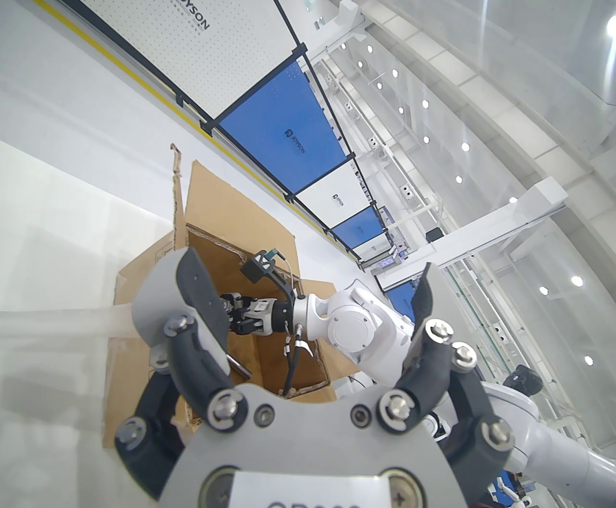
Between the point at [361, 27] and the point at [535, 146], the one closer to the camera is the point at [535, 146].
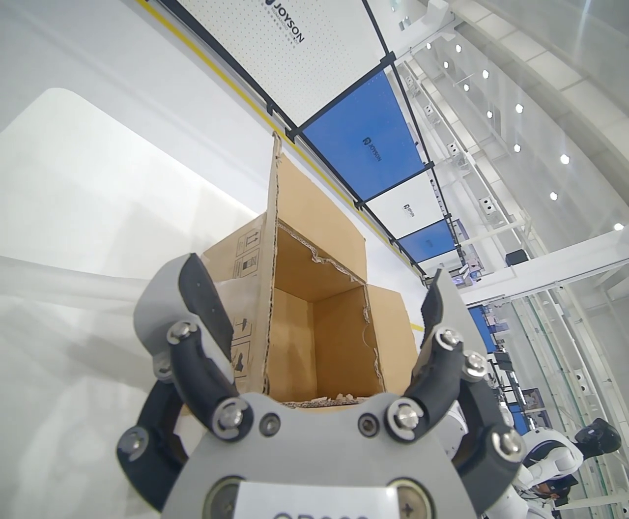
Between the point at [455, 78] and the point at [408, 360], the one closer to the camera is the point at [408, 360].
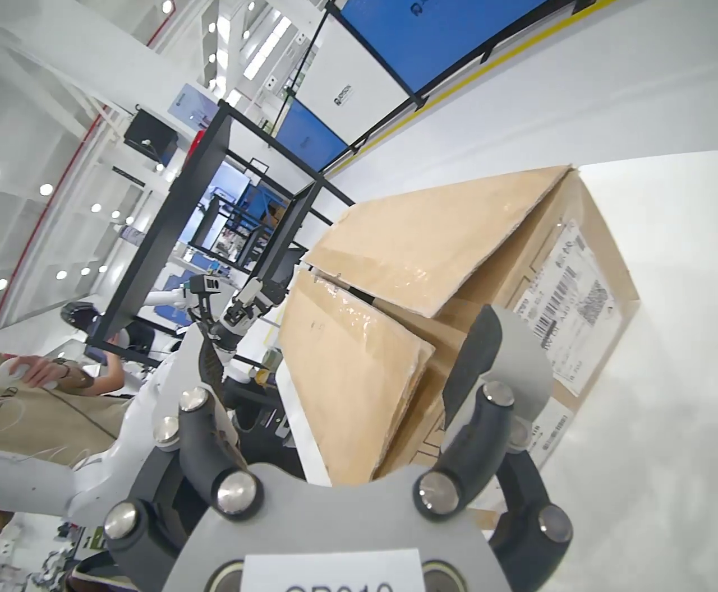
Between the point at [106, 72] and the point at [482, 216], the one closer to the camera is the point at [482, 216].
